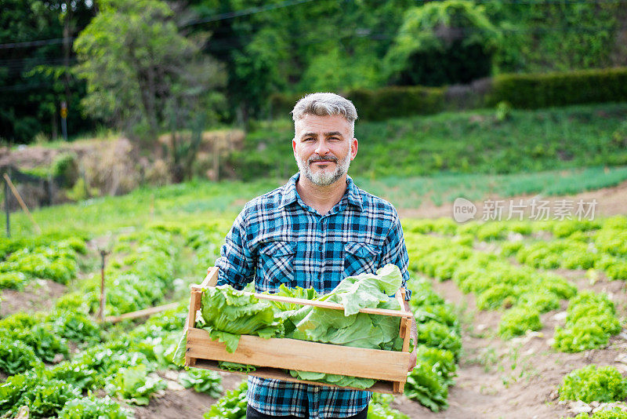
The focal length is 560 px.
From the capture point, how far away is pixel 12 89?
22891 millimetres

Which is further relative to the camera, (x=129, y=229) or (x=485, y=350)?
(x=129, y=229)

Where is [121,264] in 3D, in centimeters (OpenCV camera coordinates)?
(-371, 106, 1088)

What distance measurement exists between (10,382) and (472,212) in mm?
12971

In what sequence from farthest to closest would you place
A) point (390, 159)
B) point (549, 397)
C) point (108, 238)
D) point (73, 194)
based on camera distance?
1. point (390, 159)
2. point (73, 194)
3. point (108, 238)
4. point (549, 397)

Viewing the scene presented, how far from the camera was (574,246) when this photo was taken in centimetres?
966

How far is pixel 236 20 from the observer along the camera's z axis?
1512 inches

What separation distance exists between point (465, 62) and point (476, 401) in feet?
99.4

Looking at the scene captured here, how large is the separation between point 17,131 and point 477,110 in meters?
23.3

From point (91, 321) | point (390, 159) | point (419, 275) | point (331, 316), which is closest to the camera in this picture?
point (331, 316)

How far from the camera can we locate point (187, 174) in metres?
27.0

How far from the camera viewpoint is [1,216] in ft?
52.5

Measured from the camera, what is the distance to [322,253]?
3.28 m

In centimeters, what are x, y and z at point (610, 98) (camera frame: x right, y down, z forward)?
(1607, -601, 3044)

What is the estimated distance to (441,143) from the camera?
28641 millimetres

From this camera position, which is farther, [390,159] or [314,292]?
[390,159]

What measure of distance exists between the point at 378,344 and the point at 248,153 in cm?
2839

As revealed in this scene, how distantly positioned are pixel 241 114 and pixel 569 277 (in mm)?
30844

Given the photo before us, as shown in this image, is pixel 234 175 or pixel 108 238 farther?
pixel 234 175

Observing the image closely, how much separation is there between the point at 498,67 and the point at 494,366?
35.7 m

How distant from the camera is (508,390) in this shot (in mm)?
6512

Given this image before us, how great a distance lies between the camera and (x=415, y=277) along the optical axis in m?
10.4

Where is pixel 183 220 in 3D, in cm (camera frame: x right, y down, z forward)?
(-391, 32, 1695)
